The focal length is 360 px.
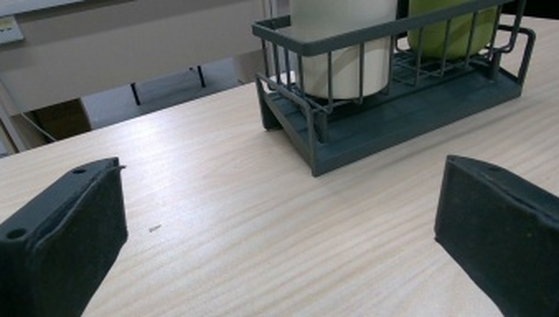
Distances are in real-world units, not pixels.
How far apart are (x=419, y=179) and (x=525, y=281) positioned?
20.8cm

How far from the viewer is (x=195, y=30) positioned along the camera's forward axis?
1.454 meters

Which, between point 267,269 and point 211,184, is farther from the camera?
point 211,184

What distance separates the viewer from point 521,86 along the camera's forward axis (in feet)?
1.150

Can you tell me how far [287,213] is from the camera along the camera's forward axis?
25.3 cm

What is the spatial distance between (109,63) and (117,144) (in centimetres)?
117.6

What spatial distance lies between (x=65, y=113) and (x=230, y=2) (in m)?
0.916

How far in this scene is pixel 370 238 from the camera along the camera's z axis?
0.747 feet

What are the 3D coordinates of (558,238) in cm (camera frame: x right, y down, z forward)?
(4.7, 1.4, 6.5)

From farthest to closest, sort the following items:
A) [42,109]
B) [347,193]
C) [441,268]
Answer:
1. [42,109]
2. [347,193]
3. [441,268]

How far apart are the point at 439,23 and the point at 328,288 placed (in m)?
0.250

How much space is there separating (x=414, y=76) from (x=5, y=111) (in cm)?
148.7

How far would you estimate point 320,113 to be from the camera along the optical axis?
278 mm

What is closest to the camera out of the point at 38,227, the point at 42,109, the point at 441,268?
the point at 38,227

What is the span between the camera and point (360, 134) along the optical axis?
299mm

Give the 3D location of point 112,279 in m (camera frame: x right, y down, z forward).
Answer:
(-0.103, 0.075, 0.215)

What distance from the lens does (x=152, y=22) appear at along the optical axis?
1.358m

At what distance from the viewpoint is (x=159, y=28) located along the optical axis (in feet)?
4.530

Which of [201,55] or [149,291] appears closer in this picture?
[149,291]

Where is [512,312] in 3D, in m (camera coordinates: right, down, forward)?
(0.047, 0.031, 0.077)

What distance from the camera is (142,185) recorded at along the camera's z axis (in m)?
0.299

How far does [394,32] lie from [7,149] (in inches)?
62.36
